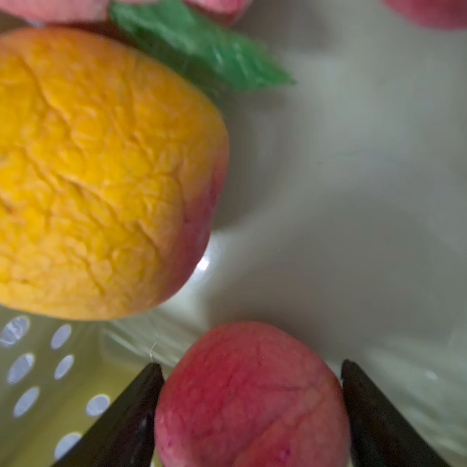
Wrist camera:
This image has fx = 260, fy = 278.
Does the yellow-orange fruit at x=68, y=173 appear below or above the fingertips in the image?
above

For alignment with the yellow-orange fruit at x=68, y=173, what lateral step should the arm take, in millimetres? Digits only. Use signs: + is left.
36

